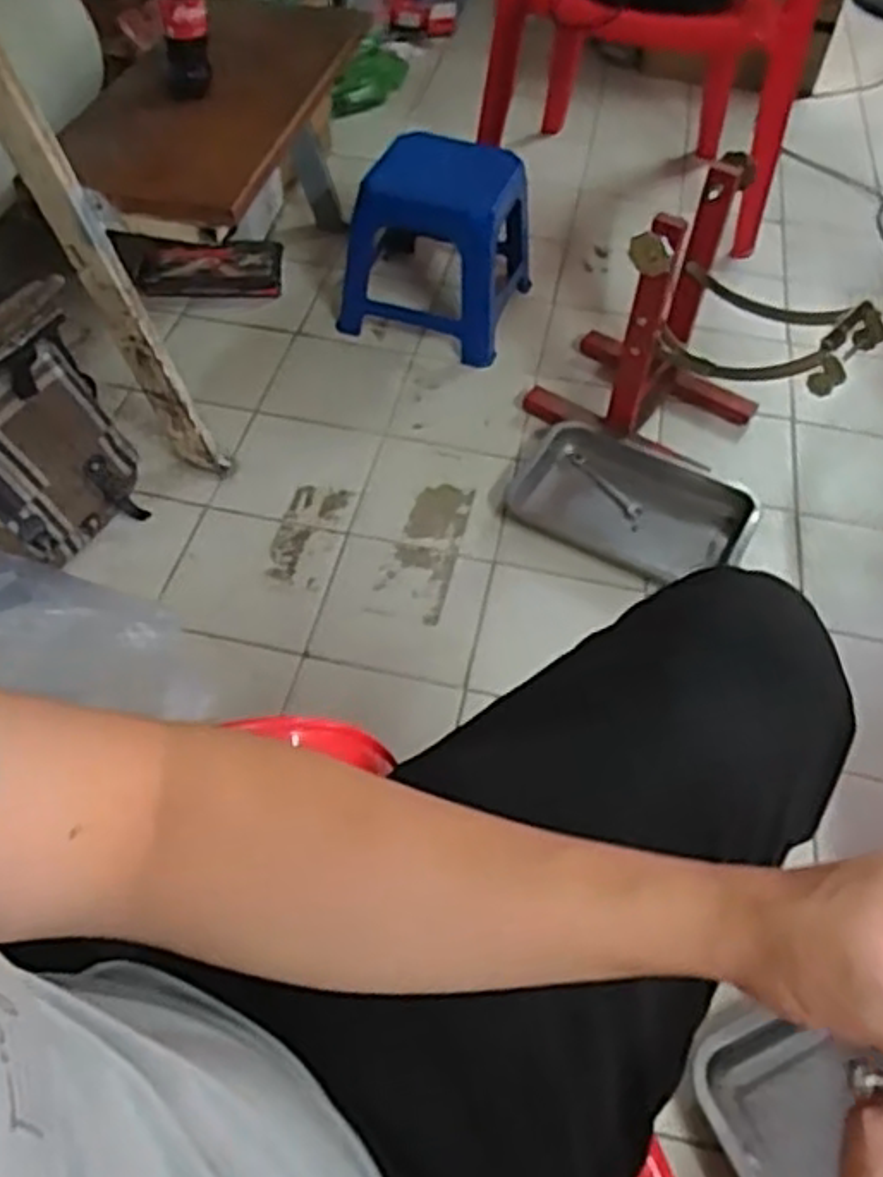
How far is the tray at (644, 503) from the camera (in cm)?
134.7
